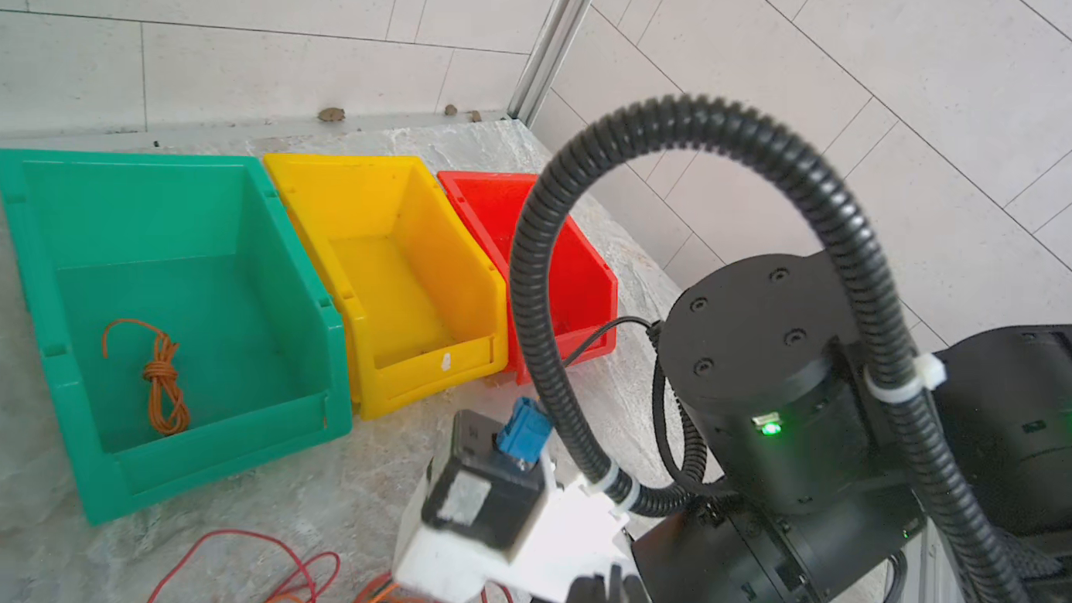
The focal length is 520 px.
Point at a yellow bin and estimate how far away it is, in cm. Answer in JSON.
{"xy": [414, 283], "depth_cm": 44.7}
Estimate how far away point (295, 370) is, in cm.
33.5
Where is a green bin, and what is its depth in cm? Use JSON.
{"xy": [162, 241], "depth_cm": 33.5}
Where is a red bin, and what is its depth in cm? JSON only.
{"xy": [589, 283], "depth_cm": 48.8}
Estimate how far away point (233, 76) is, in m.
0.45
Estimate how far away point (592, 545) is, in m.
0.18
